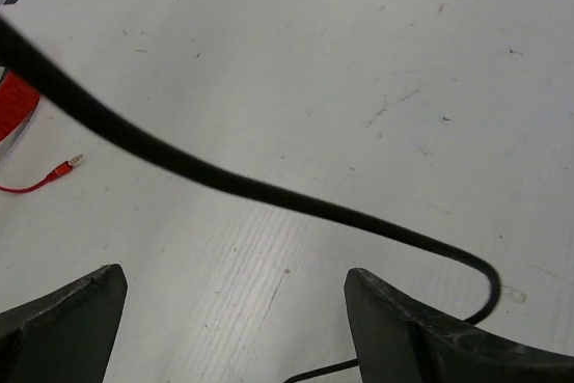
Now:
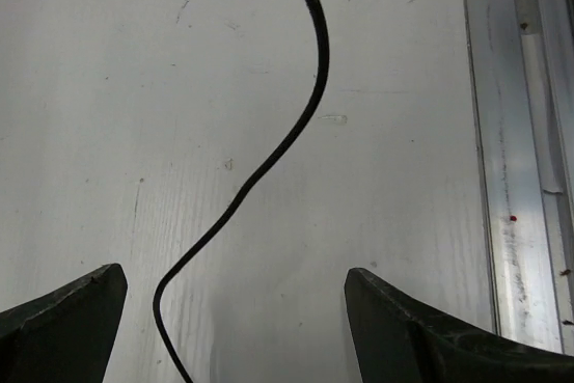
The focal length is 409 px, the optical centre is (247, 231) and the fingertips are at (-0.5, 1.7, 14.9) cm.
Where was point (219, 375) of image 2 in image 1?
out of view
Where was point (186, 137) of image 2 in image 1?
[343, 247]
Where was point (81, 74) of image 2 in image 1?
[259, 144]
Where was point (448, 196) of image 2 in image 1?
out of view
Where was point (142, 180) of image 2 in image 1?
[288, 271]
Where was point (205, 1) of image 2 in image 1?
[402, 115]
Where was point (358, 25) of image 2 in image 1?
[569, 199]
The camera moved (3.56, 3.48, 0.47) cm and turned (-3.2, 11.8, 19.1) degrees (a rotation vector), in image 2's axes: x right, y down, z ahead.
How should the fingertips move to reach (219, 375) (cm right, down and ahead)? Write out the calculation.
Match in image 1: out of view, so can't triangulate
Depth ~ 17.2 cm
Right of the camera = (x - centre x) * depth / focal length = (219 - 247) * 17.2 / 409 = -1.2 cm
Down from the camera = (y - centre y) * depth / focal length = (375 - 231) * 17.2 / 409 = 6.1 cm
From the fingertips = (right, down, depth) - fingertips = (-1.2, 6.1, 17.2) - (-0.5, 1.7, 14.9) = (-0.7, 4.4, 2.3) cm
Would closing now pinch that exact spot? no
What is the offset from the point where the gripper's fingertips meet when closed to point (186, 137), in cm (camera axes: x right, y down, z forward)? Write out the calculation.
Match in image 1: (343, 247)
Lens distortion: small
Corrected for the turn = (343, 247) rotated by (3.2, -11.8, -19.1) degrees = (255, 207)
Disparity in y = 207 - 137 = 70 px
Pixels from centre = 207 - 231 = -24 px
Depth = (focal length * move down - pixels from centre * move ahead) / disparity = (409 * 3.48 - (-24) * 0.47) / 70 = (1423.32 - (-11.28)) / 70 = 1434.6 / 70 = 20.5 cm
Right of the camera = (x - centre x) * depth / focal length = (186 - 247) * 20.5 / 409 = -3.1 cm
Down from the camera = (y - centre y) * depth / focal length = (137 - 231) * 20.5 / 409 = -4.7 cm
From the fingertips = (right, down, depth) - fingertips = (-3.1, -4.7, 20.5) - (-0.5, 1.7, 14.9) = (-2.6, -6.4, 5.6) cm
Would closing now pinch that exact spot? no
